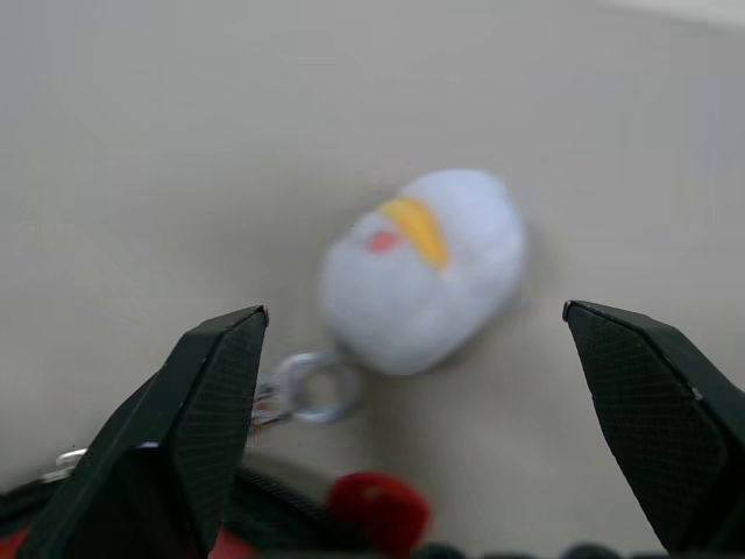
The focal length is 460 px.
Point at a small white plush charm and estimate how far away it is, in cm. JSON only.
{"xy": [419, 267], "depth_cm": 12.6}
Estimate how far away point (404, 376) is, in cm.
14.3
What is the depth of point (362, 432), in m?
0.14
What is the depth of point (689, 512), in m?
0.06
